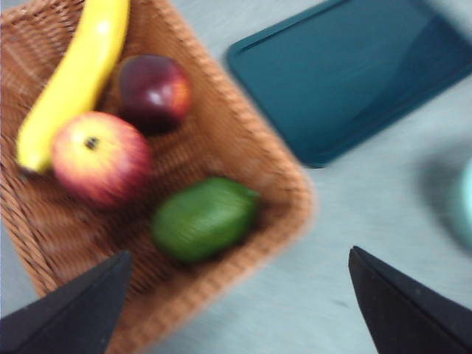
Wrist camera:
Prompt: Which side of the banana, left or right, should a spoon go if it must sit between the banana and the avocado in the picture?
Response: Right.

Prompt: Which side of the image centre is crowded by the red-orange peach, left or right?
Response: Left.

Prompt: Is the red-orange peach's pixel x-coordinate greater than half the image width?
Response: No.

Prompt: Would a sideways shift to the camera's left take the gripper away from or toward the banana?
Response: Toward.

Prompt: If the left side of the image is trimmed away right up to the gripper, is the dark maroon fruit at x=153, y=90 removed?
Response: Yes.

